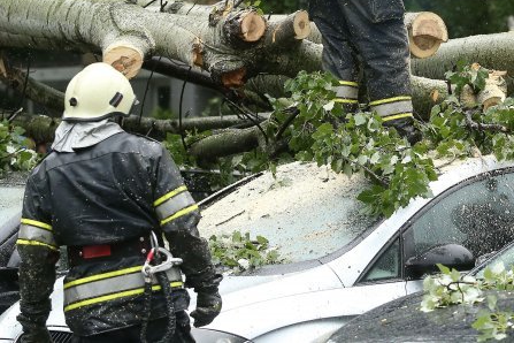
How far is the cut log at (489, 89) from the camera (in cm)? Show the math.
Edge pixels: (483, 68), (483, 110)
Physical span ≈ 22.5 cm
Span in pixels = 110 - 68 = 42 px
Focal length ≈ 2940 px
Depth = focal length × physical span / span in pixels = 2940 × 22.5 / 42 = 1575.0 cm
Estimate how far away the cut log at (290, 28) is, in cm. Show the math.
Edge pixels: (266, 29), (311, 24)
Physical span ≈ 24.9 cm
Span in pixels = √((311 - 266)² + (29 - 24)²) = 45 px
Depth = focal length × physical span / span in pixels = 2940 × 24.9 / 45 = 1626.8 cm
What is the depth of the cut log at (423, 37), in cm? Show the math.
Edge pixels: (425, 11), (425, 58)
Physical span ≈ 27.2 cm
Span in pixels = 58 - 11 = 47 px
Depth = focal length × physical span / span in pixels = 2940 × 27.2 / 47 = 1701.4 cm
